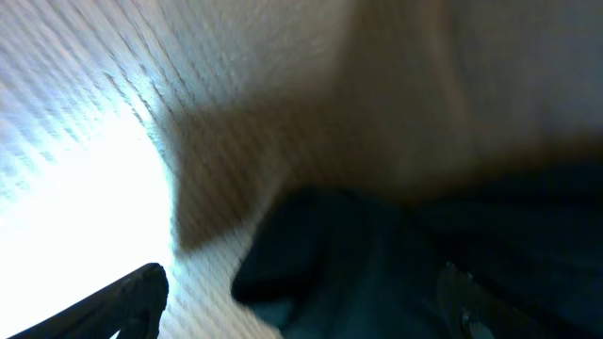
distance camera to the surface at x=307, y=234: 10.3 centimeters.
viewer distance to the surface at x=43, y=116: 8.5 centimeters.
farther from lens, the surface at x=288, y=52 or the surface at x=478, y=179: The surface at x=478, y=179.
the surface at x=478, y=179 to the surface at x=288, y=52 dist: 8.1 centimeters.
